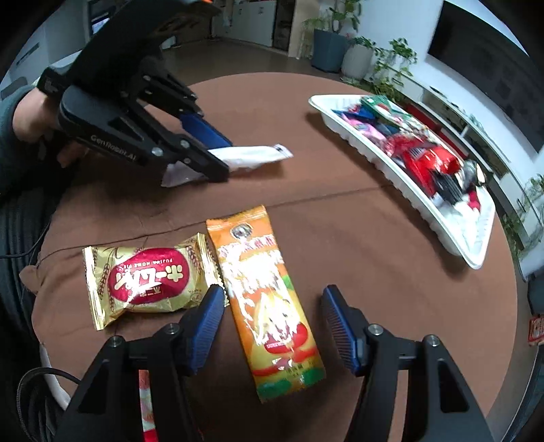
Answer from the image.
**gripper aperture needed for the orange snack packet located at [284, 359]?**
3.8 cm

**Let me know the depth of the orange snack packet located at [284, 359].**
9.9 cm

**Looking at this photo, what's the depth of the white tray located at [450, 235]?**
12.8 cm

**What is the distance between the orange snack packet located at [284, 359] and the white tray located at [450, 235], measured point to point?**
16.0 cm

